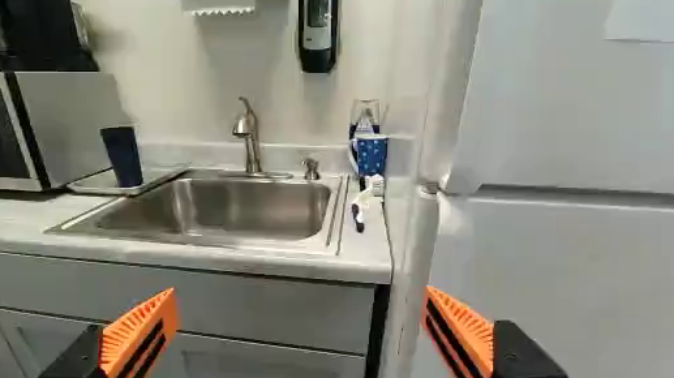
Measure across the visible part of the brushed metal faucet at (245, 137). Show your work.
True span ≈ 23.7 cm
Edges: (242, 96), (248, 172)
Span in the image = √((248 − 242)² + (172 − 96)²) = 76 px
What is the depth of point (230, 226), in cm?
102.4
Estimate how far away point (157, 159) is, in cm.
114.3
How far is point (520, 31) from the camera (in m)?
0.239
